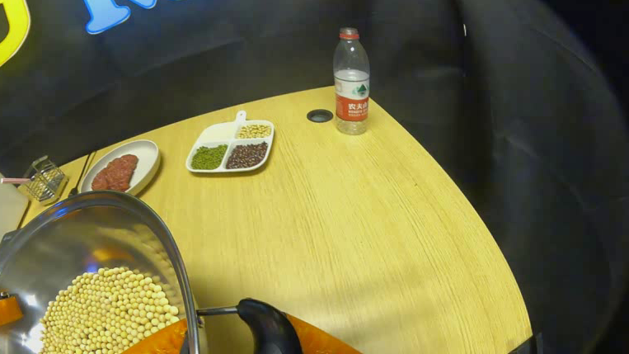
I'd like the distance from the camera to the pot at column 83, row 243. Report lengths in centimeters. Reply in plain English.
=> In camera coordinates, the pot at column 83, row 243 has a depth of 15.8 cm.
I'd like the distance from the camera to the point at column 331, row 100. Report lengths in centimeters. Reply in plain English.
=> In camera coordinates, the point at column 331, row 100 has a depth of 61.5 cm.
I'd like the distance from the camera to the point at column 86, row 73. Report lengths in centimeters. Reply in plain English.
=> In camera coordinates, the point at column 86, row 73 has a depth of 43.1 cm.
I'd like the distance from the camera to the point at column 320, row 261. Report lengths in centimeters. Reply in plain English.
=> In camera coordinates, the point at column 320, row 261 has a depth of 30.2 cm.
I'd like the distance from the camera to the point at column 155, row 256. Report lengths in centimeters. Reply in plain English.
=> In camera coordinates, the point at column 155, row 256 has a depth of 15.3 cm.
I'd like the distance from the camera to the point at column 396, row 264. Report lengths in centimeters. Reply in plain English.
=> In camera coordinates, the point at column 396, row 264 has a depth of 29.2 cm.
